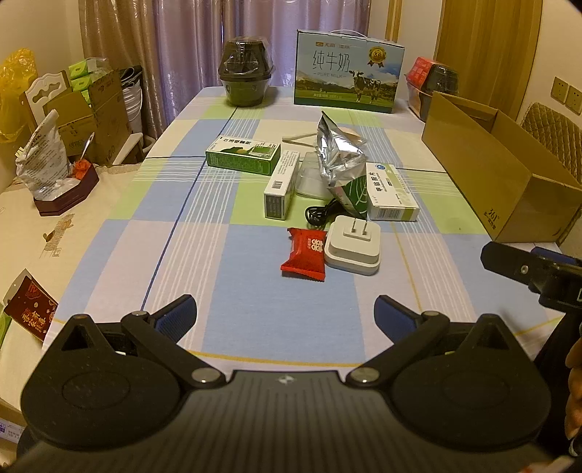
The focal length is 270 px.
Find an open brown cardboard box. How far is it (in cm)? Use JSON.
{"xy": [498, 170], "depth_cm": 31.0}
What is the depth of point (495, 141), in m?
0.309
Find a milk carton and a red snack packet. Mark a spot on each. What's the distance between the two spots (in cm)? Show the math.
Milk carton: at (347, 71), depth ≈ 58.3 cm
Red snack packet: at (303, 253), depth ≈ 28.5 cm
Gap across the image ≈ 44.4 cm
Depth gap = 58.3 − 28.5 = 29.8 cm
Distance = √(gap across the image² + depth gap²) = √(44.4² + 29.8²) = 53.5 cm
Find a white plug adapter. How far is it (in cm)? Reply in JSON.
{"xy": [353, 248], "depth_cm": 28.0}
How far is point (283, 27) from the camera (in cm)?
121.8
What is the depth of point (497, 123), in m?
0.486
